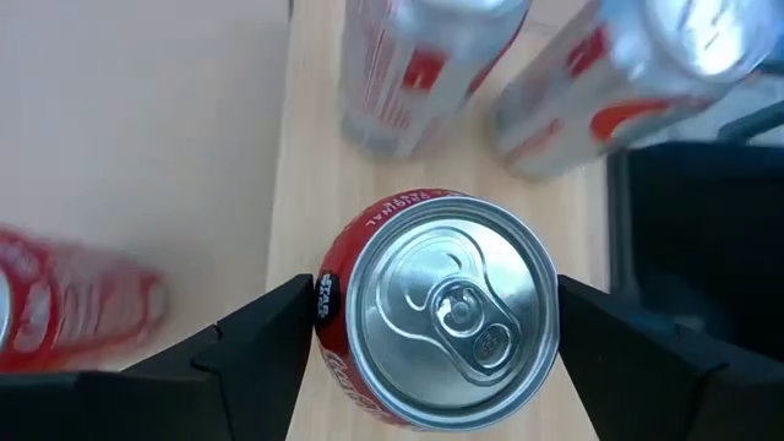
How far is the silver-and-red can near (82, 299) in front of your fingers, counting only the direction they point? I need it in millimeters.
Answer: approximately 37mm
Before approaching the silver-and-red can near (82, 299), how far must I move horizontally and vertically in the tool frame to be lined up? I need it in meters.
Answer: 0.133m to the left and 0.024m down
